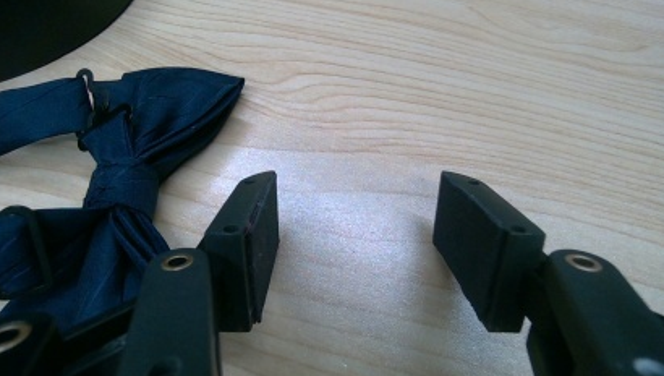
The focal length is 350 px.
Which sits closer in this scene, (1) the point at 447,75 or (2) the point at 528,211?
(2) the point at 528,211

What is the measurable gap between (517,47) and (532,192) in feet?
0.241

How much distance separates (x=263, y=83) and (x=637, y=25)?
0.175 m

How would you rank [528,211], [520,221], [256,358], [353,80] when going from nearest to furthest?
[520,221] < [256,358] < [528,211] < [353,80]

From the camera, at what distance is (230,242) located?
0.067 metres

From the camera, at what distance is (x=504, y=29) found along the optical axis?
0.162 metres

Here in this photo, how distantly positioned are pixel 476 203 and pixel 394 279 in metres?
0.040

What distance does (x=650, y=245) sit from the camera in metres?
0.114

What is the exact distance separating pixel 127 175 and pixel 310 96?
0.071 metres

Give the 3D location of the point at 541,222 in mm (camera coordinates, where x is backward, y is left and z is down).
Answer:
(-117, -70, 12)

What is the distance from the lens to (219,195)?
0.386 ft

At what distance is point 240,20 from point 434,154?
10.8cm

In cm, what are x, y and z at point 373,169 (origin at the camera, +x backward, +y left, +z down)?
(-12.5, -1.5, -0.7)

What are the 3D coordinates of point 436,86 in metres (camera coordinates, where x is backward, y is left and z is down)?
(-0.144, -0.043, -0.041)

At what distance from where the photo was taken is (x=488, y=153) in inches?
5.09

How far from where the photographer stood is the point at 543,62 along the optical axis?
6.00 inches

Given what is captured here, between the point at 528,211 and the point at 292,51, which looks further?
the point at 292,51

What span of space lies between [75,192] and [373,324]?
10.7 centimetres

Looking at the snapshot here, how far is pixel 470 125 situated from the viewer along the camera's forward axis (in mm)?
135

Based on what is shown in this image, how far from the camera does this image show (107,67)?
146 mm

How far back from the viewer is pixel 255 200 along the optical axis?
0.266 feet

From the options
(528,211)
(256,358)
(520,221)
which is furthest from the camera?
(528,211)

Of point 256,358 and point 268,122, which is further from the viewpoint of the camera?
point 268,122
